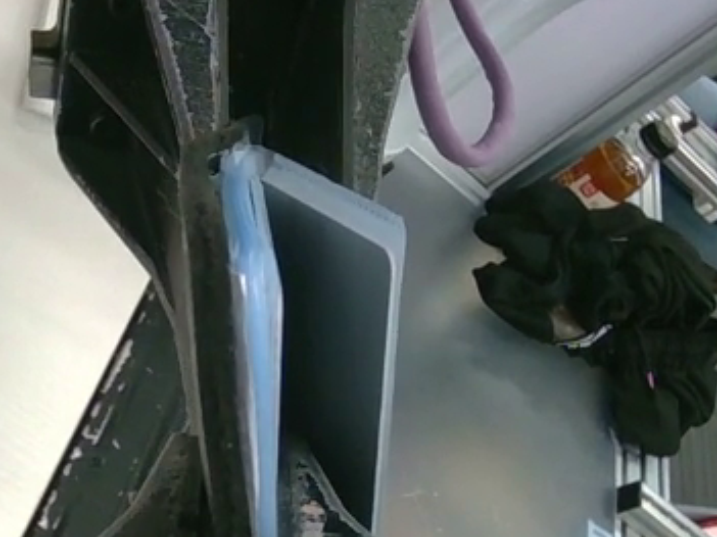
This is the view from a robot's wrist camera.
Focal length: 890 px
Q1. Is the spot at pixel x=507, y=276 or the spot at pixel x=107, y=411 the nearer one?
A1. the spot at pixel x=107, y=411

Q2. From this vantage point, how far off is the spot at pixel x=82, y=9?
A2. 185 mm

Q3. Depth order question: does the spot at pixel x=536, y=378 come after the spot at pixel x=650, y=194 going away from the camera?
A3. no

